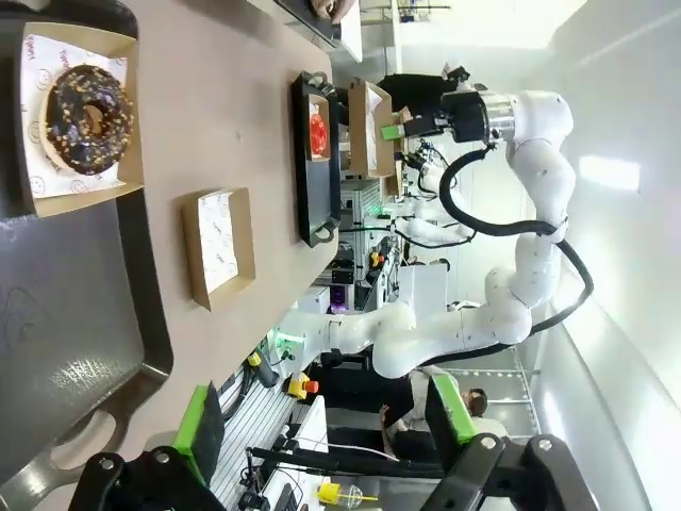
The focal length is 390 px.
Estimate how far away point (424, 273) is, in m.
2.876
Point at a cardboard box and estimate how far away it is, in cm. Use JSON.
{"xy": [112, 45], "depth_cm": 26.4}
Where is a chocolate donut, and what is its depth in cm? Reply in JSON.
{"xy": [86, 127], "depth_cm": 24.2}
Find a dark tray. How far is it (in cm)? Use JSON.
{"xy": [317, 178], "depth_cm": 92.8}
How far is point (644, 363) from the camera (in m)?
1.859
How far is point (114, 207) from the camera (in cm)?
32.4
